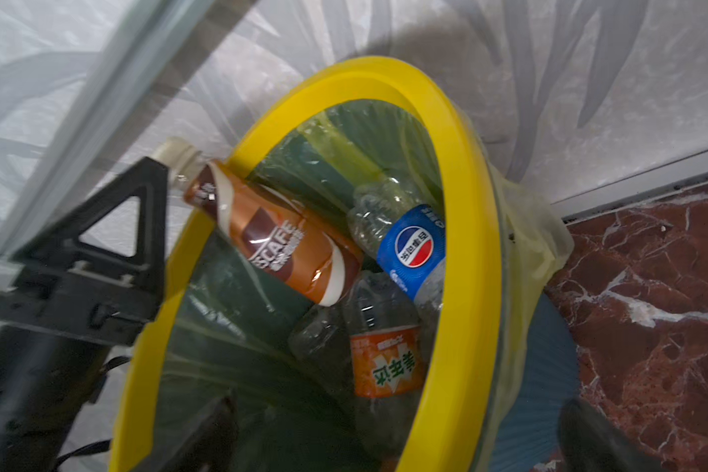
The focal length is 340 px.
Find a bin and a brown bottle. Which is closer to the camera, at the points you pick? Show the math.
Bin: at (473, 403), depth ≈ 9.9 cm
Brown bottle: at (280, 235), depth ≈ 22.0 cm
Compare the depths: 9.9 < 22.0
Closer to the camera: bin
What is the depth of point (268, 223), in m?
0.219
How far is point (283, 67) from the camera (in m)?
0.276
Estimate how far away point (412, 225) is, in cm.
20.5
